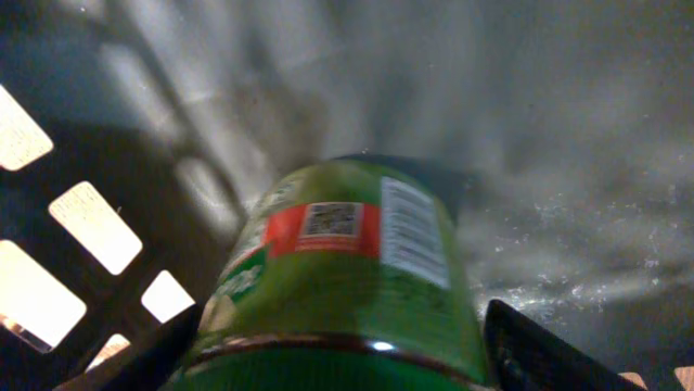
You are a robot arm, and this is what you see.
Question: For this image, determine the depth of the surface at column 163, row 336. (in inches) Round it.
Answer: 3 inches

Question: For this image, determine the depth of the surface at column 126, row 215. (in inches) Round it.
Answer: 4 inches

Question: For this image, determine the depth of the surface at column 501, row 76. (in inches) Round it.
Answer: 3 inches

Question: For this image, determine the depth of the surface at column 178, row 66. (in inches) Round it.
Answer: 4 inches

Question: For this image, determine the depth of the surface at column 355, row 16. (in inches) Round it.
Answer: 3 inches

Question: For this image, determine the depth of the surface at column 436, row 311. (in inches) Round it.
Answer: 3 inches

